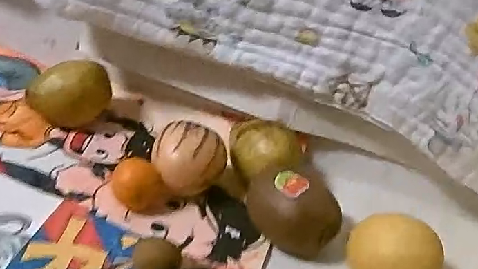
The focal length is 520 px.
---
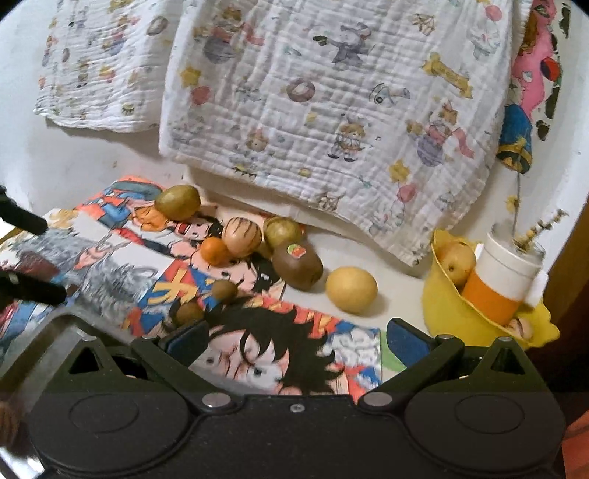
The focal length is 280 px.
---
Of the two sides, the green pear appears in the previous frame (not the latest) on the left.
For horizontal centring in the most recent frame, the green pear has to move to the right.
